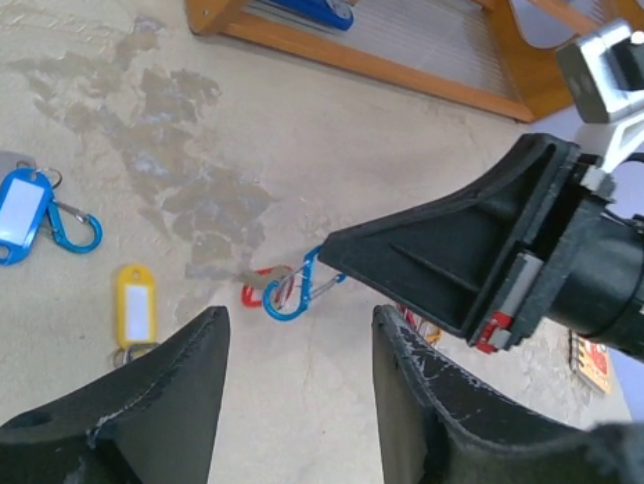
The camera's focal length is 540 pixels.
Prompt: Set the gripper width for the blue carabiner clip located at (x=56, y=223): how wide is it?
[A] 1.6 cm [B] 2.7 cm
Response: [B]

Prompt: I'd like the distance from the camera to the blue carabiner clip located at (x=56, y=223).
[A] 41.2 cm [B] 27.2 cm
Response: [B]

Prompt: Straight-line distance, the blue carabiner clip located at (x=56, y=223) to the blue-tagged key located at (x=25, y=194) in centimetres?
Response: 2.0 cm.

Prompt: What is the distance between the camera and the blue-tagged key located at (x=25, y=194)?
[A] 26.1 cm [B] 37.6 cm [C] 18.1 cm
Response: [A]

